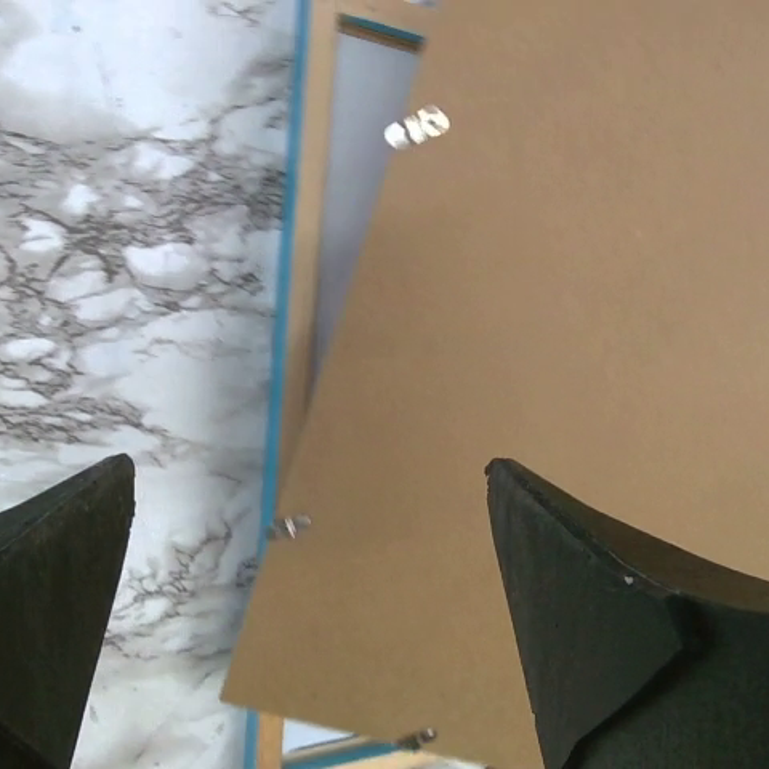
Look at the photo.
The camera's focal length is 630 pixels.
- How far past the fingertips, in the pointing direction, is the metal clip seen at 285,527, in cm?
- 5.0 centimetres
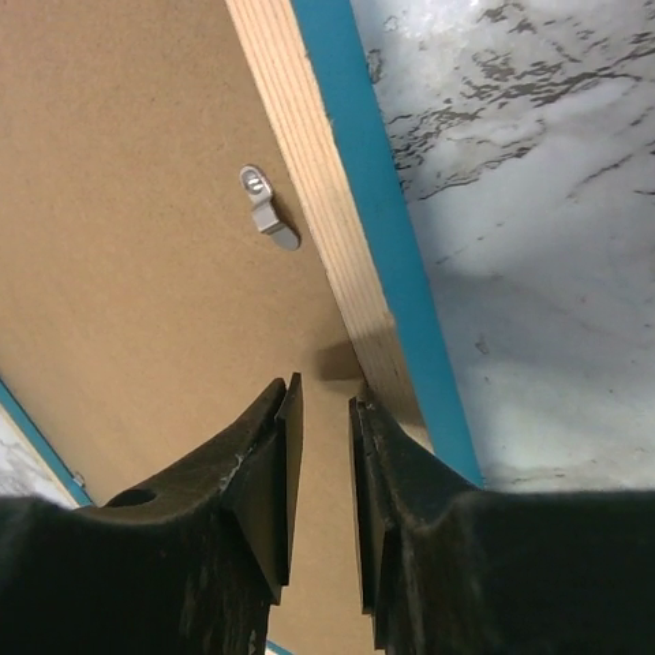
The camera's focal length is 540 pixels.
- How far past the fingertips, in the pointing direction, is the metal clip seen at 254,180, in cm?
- 3.5 centimetres
